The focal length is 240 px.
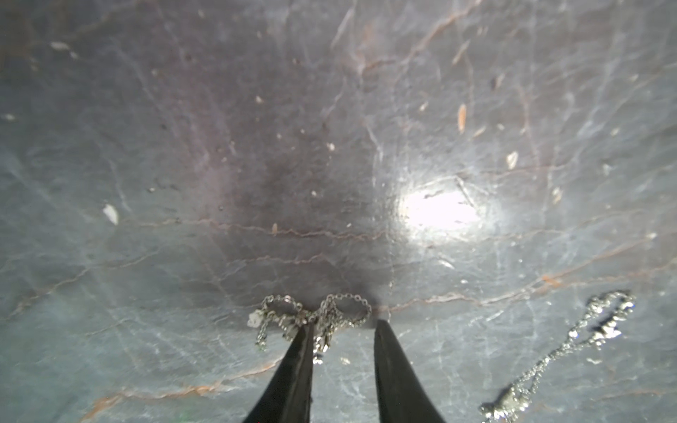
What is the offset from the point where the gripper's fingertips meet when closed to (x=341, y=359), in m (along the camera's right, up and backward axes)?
(0.000, -0.016, -0.013)

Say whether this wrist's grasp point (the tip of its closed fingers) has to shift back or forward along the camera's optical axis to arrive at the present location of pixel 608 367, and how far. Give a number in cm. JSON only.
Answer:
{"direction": "forward", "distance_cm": 2.5}

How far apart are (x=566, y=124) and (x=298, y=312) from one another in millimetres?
106

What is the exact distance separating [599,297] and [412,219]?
0.092m

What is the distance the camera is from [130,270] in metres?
0.083

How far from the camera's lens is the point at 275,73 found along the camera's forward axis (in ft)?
0.195

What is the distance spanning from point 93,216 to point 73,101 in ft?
0.106

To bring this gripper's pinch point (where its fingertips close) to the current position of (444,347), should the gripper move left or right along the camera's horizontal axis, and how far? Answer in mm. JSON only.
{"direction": "right", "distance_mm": 47}

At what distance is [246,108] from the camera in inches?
2.46

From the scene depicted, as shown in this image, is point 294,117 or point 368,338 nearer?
point 294,117

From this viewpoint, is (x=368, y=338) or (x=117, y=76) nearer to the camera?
(x=117, y=76)

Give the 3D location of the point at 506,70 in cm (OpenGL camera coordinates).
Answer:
(4.3, 3.3, -6.1)

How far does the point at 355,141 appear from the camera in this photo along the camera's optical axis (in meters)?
0.068

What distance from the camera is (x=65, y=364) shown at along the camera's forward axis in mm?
102

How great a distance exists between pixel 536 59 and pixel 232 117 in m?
0.081

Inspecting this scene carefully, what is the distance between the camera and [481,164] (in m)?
0.072

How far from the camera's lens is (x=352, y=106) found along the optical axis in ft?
0.208

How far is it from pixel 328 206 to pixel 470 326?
0.269ft

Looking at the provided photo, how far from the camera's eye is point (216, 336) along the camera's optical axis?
0.322ft

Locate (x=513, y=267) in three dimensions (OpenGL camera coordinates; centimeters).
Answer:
(6.5, -2.2, -8.9)

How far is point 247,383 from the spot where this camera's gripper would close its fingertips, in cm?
5.6

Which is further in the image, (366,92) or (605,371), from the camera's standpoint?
(605,371)

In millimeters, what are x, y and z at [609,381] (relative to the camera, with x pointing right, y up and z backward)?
(143, -88, -126)

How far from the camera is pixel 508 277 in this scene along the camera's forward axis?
0.092 m

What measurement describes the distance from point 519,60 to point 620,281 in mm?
99

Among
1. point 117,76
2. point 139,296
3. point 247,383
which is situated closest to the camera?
point 117,76

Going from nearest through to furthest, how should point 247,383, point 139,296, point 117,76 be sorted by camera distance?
1. point 117,76
2. point 139,296
3. point 247,383
